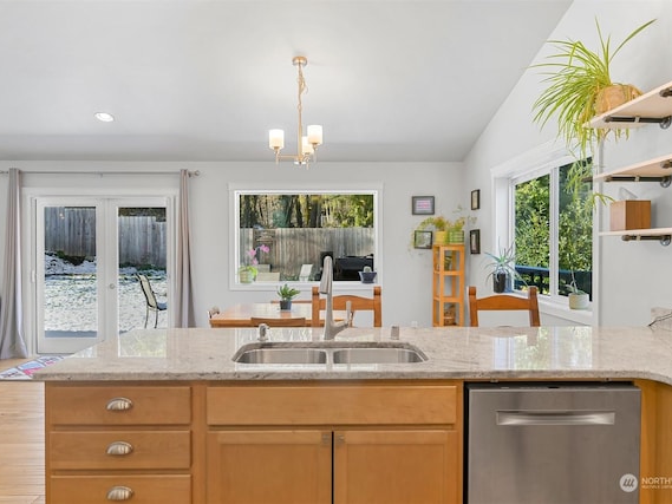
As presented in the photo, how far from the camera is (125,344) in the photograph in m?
1.89

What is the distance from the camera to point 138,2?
3.13 metres

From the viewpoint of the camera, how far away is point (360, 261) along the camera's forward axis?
560 centimetres

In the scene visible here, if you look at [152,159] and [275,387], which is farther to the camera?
[152,159]

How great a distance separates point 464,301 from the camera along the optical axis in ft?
16.8

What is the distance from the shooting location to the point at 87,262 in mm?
5460

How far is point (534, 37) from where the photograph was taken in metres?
3.44

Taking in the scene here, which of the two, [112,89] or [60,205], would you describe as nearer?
[112,89]

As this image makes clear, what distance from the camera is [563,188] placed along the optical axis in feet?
11.5

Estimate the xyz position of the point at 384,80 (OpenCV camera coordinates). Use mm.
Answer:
(402, -1425, 3926)

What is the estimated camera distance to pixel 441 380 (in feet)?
4.92

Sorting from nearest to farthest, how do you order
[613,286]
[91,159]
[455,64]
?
[613,286] → [455,64] → [91,159]

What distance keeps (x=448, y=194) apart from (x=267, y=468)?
4.44 m

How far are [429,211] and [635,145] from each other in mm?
3023

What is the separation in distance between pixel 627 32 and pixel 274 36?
224 cm

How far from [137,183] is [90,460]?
4404mm

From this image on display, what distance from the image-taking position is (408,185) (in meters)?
5.44

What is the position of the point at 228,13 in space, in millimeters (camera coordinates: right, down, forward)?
(-745, -1651, 3250)

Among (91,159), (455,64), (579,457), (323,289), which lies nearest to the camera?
(579,457)

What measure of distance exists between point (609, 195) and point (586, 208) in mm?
468

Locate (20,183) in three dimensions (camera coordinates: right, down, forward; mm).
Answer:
(-3550, -771, 5252)

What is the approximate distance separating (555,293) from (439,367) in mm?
2441

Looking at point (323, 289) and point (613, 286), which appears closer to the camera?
point (323, 289)
